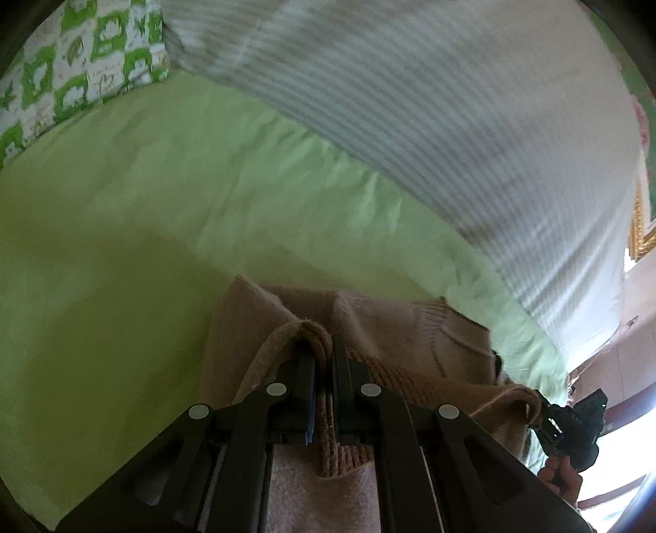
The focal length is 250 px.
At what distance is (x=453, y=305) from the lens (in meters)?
0.220

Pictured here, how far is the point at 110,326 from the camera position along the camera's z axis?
89 mm

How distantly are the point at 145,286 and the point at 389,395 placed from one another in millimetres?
120

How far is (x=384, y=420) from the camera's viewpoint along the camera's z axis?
62 mm

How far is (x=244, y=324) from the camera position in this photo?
0.366 ft

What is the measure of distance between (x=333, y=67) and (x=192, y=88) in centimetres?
11.3

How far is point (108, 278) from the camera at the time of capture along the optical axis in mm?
94

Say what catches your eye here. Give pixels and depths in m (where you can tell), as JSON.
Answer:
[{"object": "striped white pillow", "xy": [451, 103], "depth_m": 0.145}, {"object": "green checked cushion", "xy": [81, 61]}]

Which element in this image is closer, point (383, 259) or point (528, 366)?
point (383, 259)

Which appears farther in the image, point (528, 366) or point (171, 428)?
point (528, 366)

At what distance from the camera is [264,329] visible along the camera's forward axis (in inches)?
4.37

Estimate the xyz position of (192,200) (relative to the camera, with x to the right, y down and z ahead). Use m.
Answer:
(-0.076, -0.043, 0.127)

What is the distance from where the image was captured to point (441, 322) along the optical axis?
7.76 inches

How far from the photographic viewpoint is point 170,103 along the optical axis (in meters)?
0.127

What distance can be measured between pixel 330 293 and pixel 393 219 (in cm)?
9.3

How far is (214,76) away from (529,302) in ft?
1.512

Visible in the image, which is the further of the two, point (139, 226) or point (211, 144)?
point (211, 144)

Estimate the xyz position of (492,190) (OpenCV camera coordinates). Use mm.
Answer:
(157, -80, 188)
